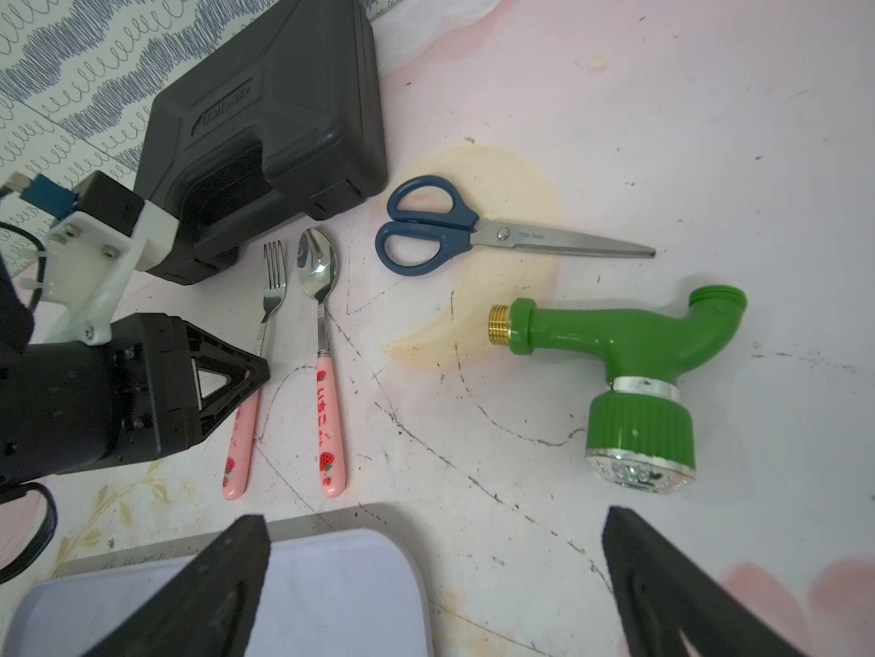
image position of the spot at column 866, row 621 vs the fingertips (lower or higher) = lower
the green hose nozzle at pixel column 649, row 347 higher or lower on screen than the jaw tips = higher
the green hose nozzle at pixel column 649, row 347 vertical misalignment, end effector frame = 10mm up
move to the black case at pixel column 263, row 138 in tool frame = 122mm left; 81mm up; 224mm forward
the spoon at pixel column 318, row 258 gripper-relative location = 86mm left; 7mm up; 199mm forward
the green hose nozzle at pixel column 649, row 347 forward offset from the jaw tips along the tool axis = 72mm
